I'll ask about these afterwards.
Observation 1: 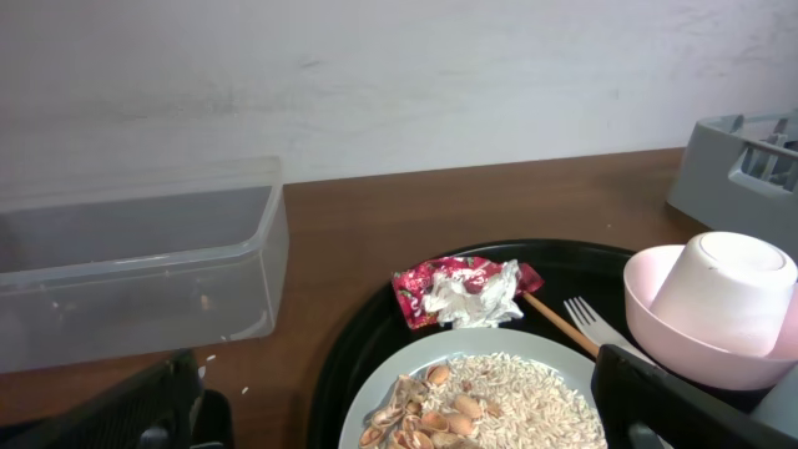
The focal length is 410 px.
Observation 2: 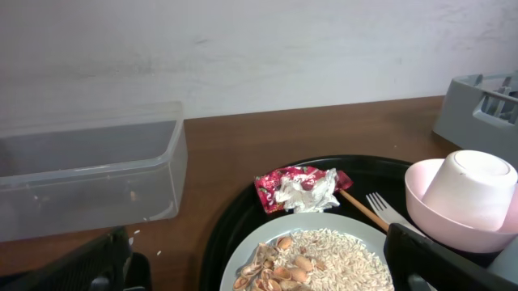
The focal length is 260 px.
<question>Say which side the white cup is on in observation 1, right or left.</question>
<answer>Right.</answer>
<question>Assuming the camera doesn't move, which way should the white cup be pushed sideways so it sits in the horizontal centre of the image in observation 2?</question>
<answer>Left.</answer>
